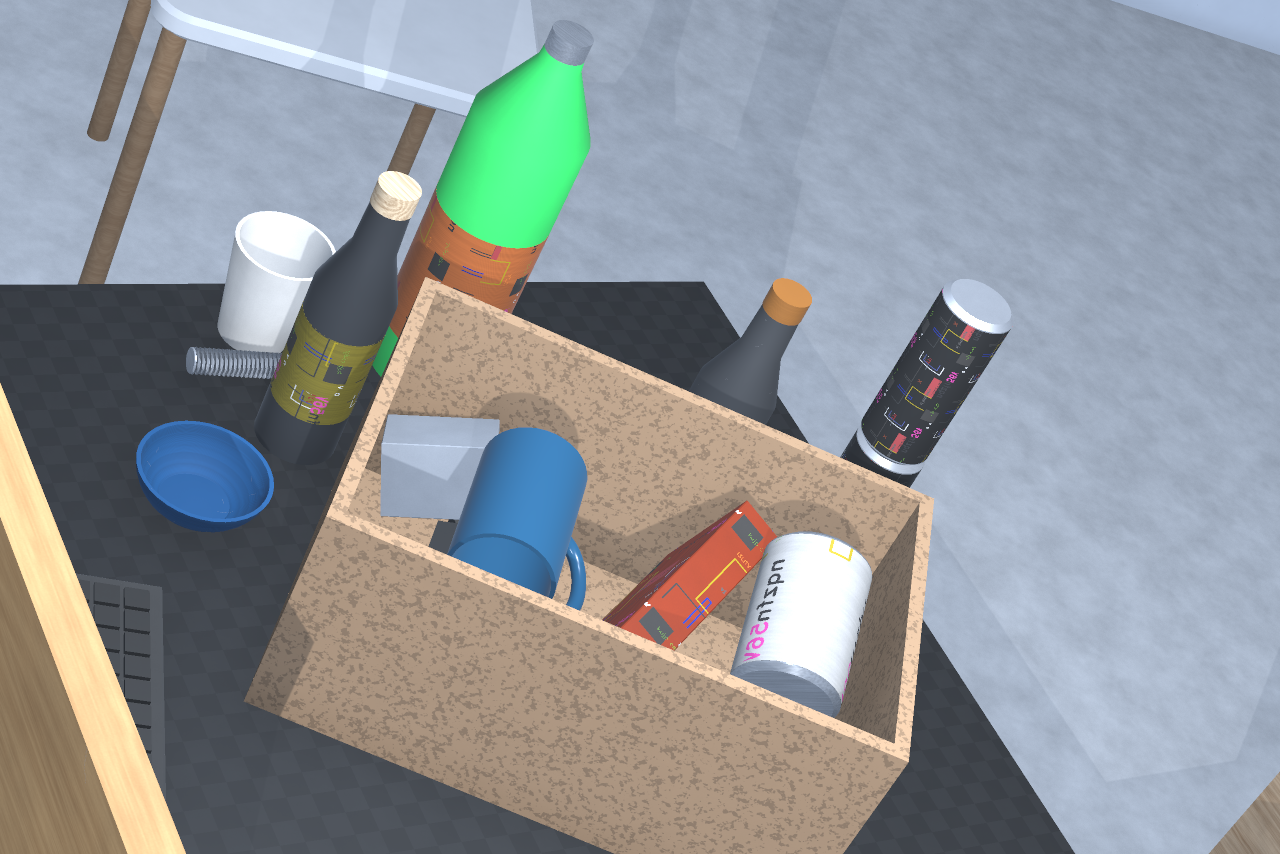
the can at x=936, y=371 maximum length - 0.5 ft
